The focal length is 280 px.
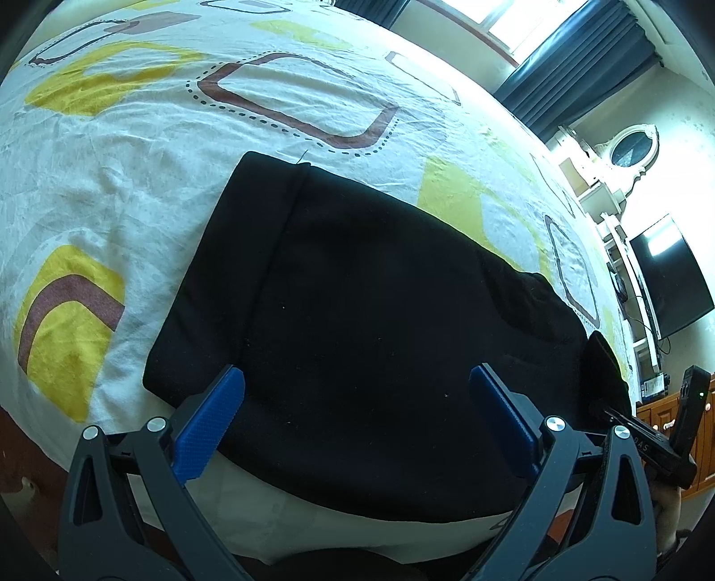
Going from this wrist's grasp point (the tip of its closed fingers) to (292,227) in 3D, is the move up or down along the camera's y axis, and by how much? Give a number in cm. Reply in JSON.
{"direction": "up", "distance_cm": 6.7}

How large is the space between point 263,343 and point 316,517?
93mm

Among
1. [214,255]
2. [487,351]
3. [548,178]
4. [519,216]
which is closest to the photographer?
[214,255]

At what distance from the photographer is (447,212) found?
253mm

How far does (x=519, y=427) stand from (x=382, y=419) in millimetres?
73

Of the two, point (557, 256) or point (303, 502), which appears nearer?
point (303, 502)

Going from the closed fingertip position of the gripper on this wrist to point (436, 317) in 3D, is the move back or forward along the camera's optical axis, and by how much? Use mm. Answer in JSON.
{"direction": "forward", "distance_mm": 30}

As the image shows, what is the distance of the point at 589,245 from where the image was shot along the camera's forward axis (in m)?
0.648

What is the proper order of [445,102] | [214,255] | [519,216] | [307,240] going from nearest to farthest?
1. [214,255]
2. [307,240]
3. [519,216]
4. [445,102]

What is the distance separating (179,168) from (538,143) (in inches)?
64.19

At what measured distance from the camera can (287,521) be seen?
94 mm

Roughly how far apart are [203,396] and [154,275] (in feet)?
0.242

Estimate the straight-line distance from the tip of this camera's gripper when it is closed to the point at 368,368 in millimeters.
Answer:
7

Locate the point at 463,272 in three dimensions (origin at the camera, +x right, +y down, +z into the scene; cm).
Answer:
(7.6, -1.2, 18.7)

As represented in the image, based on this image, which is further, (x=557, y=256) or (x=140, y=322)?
(x=557, y=256)

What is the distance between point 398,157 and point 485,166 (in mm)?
230

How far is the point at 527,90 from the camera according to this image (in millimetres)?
1850

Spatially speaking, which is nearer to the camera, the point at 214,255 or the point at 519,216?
the point at 214,255

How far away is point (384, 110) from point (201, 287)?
1.071 ft

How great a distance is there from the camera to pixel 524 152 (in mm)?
685

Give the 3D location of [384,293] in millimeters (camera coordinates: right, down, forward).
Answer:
(15, 2, 149)

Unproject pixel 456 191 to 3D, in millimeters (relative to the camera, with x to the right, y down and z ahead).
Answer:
(111, -109, 283)

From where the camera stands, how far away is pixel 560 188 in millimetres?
771

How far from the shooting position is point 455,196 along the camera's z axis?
277 mm

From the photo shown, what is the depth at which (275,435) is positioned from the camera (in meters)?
0.102

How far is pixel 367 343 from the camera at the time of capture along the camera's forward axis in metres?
0.135

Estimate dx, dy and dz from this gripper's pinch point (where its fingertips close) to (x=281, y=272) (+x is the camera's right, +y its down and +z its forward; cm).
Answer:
(-3.7, -4.3, 0.1)
